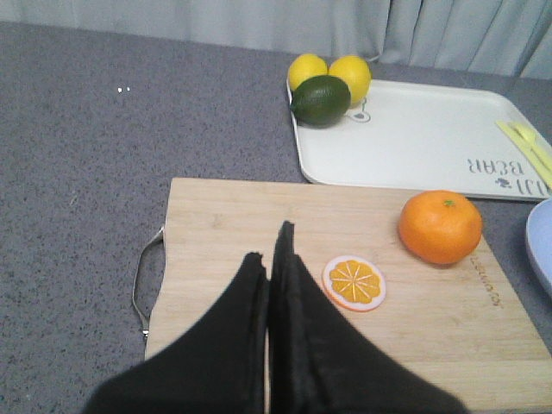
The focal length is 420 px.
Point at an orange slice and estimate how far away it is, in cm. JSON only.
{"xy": [354, 282], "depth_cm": 37.9}
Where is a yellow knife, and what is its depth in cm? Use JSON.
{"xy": [520, 142], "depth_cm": 62.1}
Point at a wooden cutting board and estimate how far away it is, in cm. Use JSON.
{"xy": [454, 323], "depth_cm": 36.8}
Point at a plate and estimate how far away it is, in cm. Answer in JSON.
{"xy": [539, 220], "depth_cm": 47.7}
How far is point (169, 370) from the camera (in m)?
0.06
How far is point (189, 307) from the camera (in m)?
0.34
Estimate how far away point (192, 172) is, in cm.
47.6
